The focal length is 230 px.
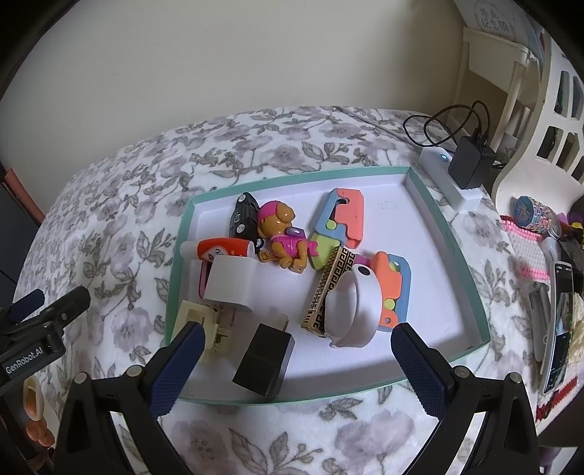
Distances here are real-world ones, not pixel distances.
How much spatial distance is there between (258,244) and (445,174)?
26.6 cm

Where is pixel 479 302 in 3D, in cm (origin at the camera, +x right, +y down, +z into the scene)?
(17.4, 4.3, 15.9)

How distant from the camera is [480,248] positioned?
0.706 ft

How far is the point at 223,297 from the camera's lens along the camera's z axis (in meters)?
0.171

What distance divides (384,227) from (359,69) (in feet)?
1.338

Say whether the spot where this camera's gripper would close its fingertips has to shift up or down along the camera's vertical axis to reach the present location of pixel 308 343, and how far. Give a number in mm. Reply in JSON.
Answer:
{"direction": "down", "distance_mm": 39}

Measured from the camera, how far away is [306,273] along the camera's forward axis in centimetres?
22.1

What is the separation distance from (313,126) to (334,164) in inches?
5.15

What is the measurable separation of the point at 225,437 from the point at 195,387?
0.056 meters

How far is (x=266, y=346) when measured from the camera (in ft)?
0.501

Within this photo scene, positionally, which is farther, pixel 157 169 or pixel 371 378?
pixel 157 169

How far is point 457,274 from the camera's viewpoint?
19.1 centimetres

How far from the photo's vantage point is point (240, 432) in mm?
150

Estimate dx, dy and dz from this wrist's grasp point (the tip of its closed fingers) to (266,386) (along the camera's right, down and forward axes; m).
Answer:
(-0.021, 0.051, 0.006)

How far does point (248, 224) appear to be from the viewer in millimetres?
223

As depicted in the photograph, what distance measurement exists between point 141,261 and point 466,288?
390 mm

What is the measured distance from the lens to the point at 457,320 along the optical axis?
7.00 inches

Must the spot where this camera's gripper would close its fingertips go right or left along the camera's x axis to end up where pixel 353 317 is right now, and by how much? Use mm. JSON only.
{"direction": "right", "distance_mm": 36}

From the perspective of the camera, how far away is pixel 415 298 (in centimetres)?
19.6

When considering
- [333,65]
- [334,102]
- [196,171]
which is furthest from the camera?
[334,102]

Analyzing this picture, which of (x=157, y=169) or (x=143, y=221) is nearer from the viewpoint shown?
(x=143, y=221)

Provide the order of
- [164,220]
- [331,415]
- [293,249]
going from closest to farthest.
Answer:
1. [331,415]
2. [293,249]
3. [164,220]

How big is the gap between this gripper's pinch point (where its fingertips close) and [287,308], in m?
0.077

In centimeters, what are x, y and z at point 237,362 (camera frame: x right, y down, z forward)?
(-5.3, 9.5, 18.3)

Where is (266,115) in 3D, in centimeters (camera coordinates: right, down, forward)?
(-6.4, -30.7, 41.4)

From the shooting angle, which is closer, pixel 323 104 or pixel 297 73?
pixel 297 73

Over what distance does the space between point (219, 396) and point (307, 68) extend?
58.6 centimetres
